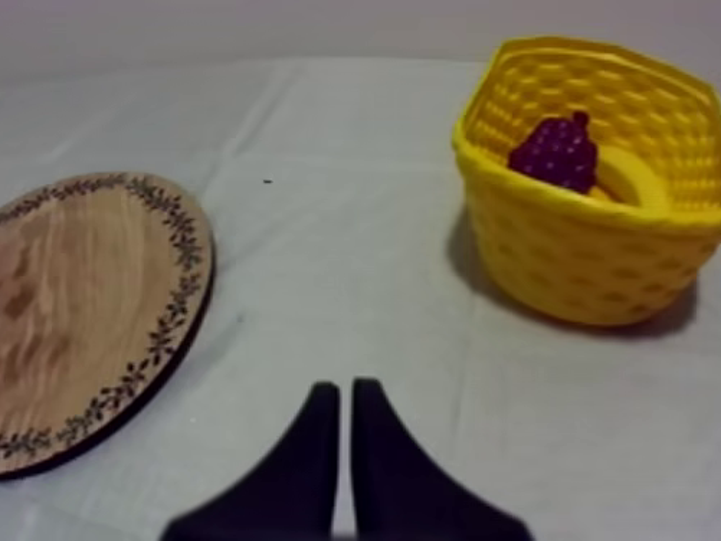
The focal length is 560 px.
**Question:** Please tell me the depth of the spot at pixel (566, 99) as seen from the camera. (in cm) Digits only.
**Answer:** 42.8

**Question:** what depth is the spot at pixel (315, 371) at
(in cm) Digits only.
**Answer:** 32.4

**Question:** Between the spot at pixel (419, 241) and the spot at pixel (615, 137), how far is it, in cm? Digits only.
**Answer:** 19.7

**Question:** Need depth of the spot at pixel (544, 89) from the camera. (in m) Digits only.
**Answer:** 0.423

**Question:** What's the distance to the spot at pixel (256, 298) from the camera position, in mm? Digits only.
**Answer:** 369

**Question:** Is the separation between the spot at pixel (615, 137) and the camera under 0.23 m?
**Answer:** Nope

